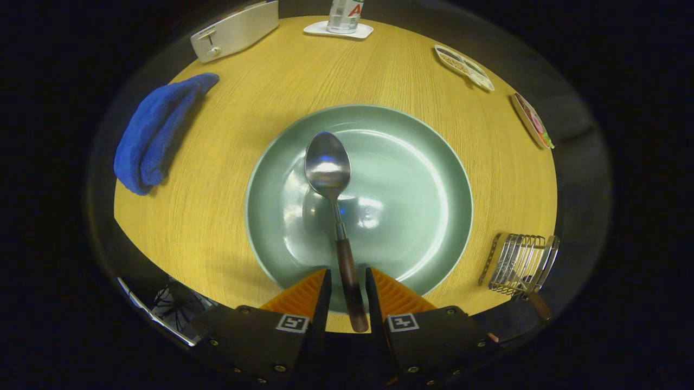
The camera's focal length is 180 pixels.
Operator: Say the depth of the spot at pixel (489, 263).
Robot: Estimated at 17.8cm.
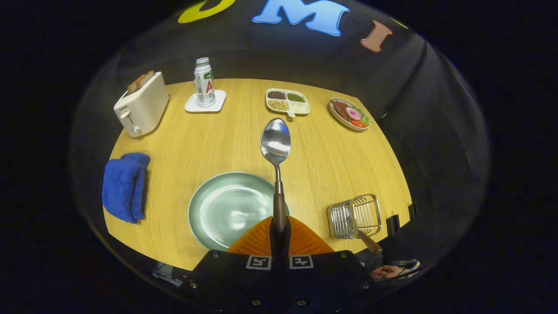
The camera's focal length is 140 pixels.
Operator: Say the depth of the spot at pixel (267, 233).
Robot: Estimated at 10.4cm.
